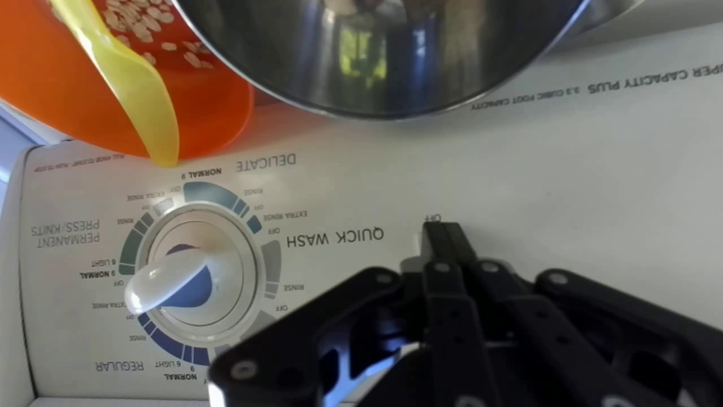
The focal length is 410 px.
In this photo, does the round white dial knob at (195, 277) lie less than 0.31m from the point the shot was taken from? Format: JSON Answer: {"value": true}
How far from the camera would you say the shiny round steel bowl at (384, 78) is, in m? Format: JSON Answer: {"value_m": 0.154}
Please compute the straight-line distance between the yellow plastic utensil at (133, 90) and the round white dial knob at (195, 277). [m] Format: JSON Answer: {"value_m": 0.083}
